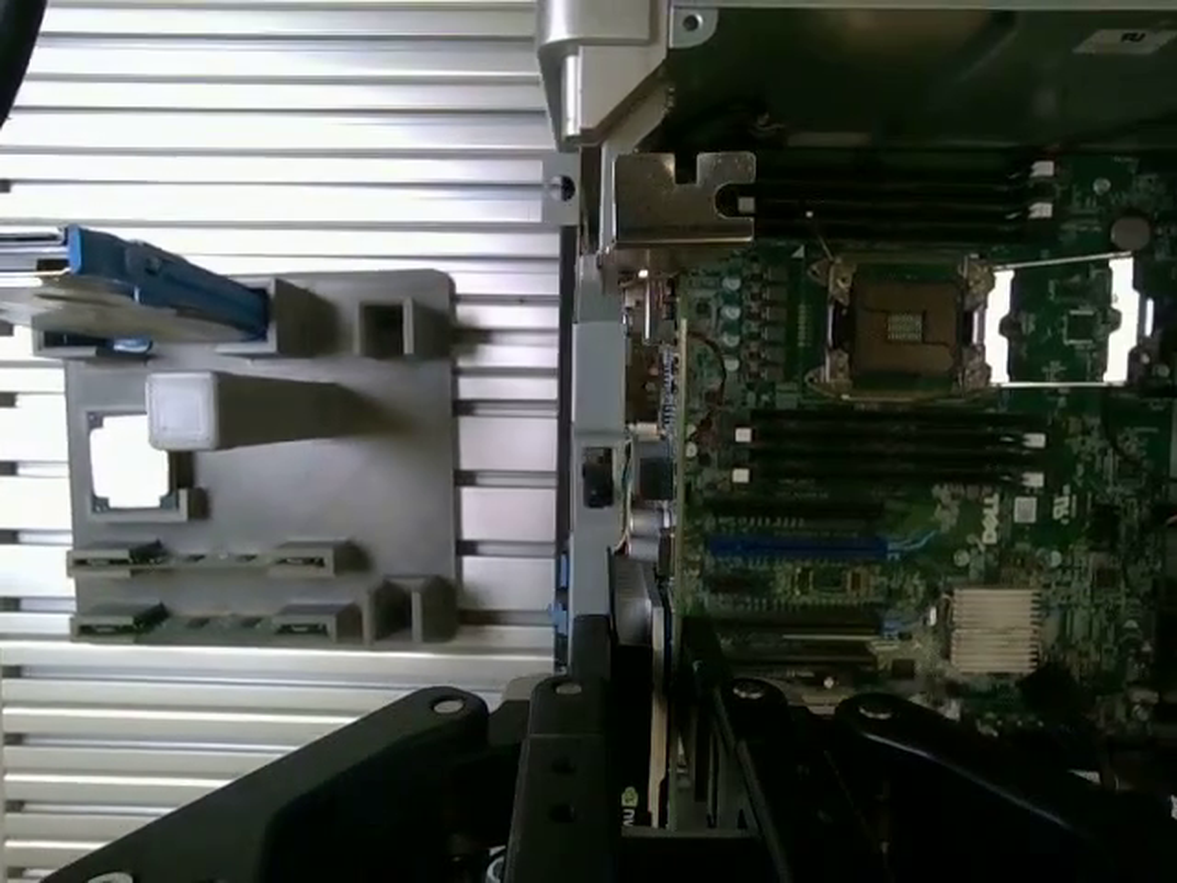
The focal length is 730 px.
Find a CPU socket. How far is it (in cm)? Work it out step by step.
Location: (905, 322)
Edges: (828, 327), (981, 327)
Span in the image = 981 - 828 = 153 px
Physical span ≈ 7.7 cm
Depth = focal length * physical span / span in the image = 730 * 7.7 / 153 = 36.7 cm
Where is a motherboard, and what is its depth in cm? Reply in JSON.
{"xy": [916, 414], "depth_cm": 37.4}
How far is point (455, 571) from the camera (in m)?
0.408
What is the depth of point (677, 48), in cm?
22.9
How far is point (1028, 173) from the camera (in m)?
0.355
